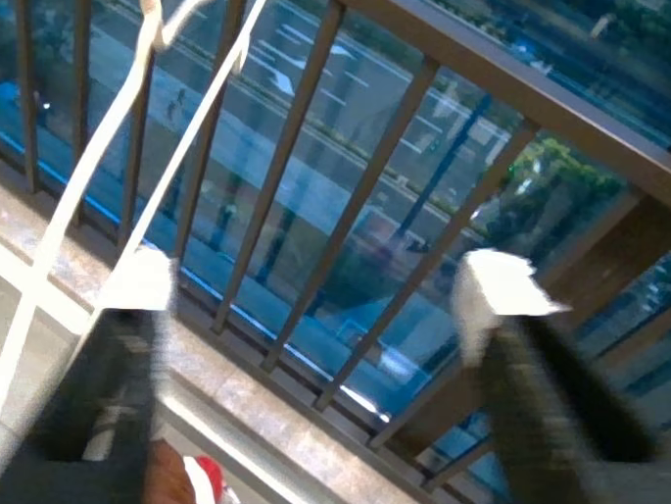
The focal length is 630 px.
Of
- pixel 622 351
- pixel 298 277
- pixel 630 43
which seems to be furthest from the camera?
pixel 298 277

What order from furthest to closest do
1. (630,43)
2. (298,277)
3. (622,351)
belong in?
(298,277), (622,351), (630,43)

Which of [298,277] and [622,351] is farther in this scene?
[298,277]

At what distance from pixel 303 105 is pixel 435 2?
21.6 centimetres

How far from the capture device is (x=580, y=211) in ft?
2.496

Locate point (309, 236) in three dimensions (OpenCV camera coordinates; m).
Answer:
(-0.045, -0.022, 1.025)

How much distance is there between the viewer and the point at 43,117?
47.97 inches

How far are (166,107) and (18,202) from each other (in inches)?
23.10

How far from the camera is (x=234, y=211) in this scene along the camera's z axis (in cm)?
108.3

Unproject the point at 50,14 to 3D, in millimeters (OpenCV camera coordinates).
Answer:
(-473, -394, 1019)

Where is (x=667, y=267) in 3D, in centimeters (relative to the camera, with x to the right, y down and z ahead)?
(37.5, 1.9, 75.5)

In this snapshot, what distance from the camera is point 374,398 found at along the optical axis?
4.006 ft

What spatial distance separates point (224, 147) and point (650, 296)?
0.630 m

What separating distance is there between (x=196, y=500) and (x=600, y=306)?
2.232ft

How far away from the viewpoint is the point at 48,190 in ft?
4.437

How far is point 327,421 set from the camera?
123.7 centimetres

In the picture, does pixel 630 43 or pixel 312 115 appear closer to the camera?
pixel 630 43

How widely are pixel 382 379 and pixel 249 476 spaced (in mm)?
457

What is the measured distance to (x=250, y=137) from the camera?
3.142 ft

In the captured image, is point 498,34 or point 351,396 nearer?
point 498,34

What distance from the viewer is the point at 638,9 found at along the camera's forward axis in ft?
2.098

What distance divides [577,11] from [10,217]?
3.931ft

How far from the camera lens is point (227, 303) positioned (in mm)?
1209
